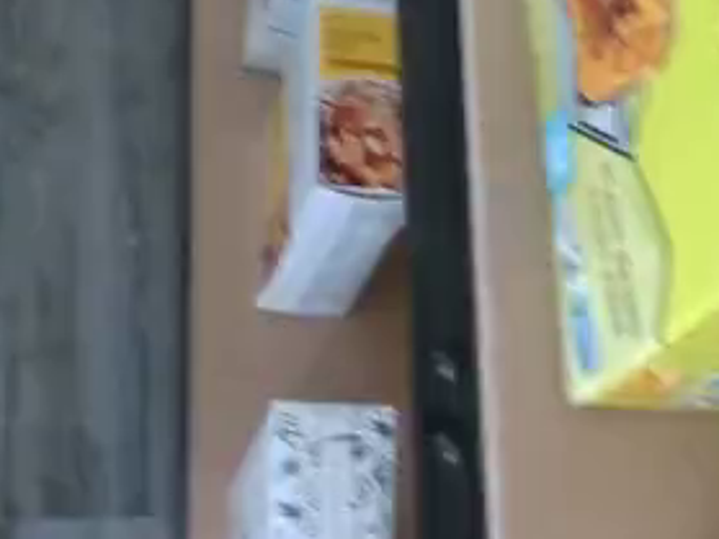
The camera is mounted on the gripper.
farther target (the spot at 266,132, the spot at 601,176) ... The spot at 266,132
depth offset the spot at 50,27 relative to the spot at 519,290 ... 82.1 centimeters
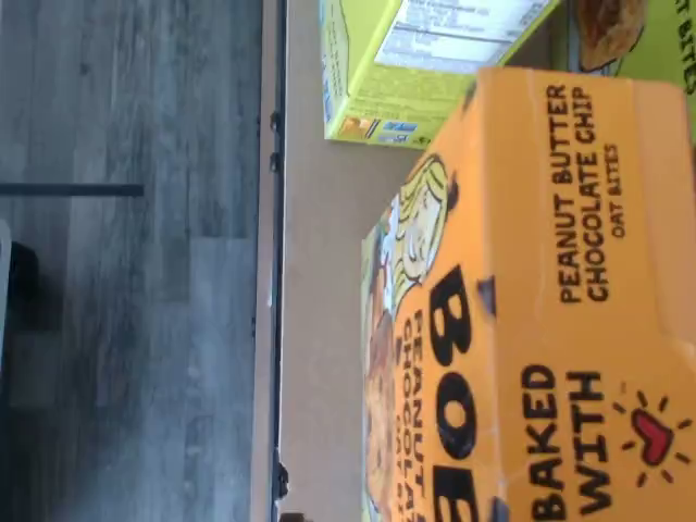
farther target (the spot at 649,411, the spot at 181,91) ... The spot at 181,91
depth offset the spot at 352,81 relative to the spot at 454,384 ... 9.7 centimeters
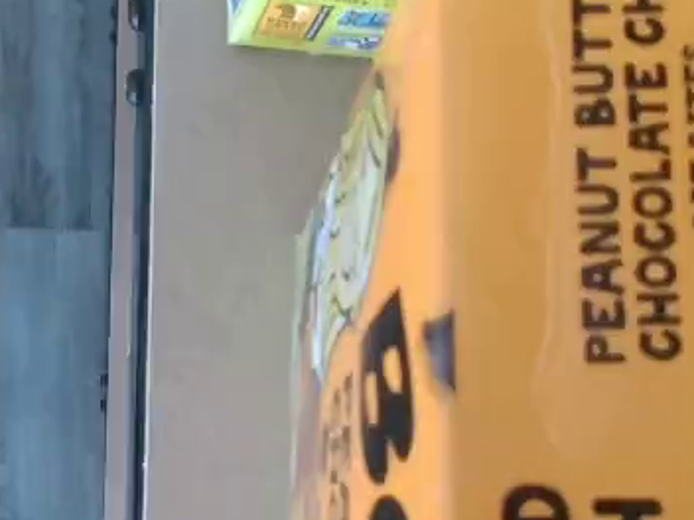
farther target (the spot at 113,497, the spot at 219,24) ... The spot at 113,497
